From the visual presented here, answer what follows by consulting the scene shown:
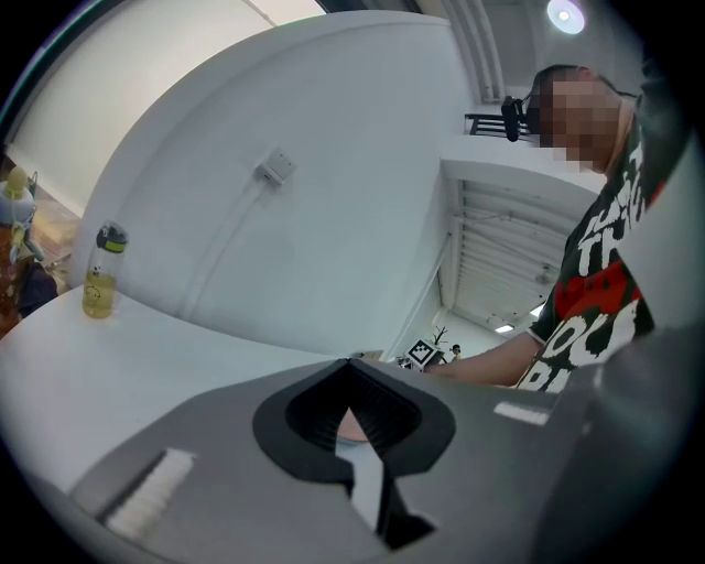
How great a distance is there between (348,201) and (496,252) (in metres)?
2.564

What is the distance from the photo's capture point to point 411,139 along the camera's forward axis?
0.789 metres

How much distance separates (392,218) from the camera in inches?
36.98

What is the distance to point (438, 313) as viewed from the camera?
5.059 metres

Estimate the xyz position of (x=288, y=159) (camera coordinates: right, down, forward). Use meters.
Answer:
(-0.180, -0.351, 0.403)

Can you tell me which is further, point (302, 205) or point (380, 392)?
point (302, 205)

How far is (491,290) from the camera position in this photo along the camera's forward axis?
113.44 inches

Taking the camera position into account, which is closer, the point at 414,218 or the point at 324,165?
the point at 324,165

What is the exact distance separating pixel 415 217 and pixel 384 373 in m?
1.271

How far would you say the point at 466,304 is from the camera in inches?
169.53

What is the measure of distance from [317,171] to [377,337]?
133.6cm

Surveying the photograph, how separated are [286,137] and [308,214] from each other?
10.29 inches

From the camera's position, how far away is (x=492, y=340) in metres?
4.278

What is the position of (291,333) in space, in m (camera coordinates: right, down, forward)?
(-0.260, 0.235, 0.692)

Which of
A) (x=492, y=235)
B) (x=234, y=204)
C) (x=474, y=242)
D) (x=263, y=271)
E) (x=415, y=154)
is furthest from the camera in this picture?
(x=474, y=242)

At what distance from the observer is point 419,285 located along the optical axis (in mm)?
1793

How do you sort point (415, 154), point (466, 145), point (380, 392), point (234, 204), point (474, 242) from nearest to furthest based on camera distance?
point (380, 392), point (234, 204), point (415, 154), point (466, 145), point (474, 242)

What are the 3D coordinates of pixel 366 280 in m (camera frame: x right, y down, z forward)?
(0.093, 0.001, 0.968)

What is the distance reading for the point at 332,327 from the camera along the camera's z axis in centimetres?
89.5

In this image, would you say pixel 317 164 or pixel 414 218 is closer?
pixel 317 164

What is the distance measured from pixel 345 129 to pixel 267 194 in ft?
1.302

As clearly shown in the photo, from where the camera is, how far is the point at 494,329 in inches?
167.50

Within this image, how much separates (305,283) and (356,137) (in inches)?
25.04
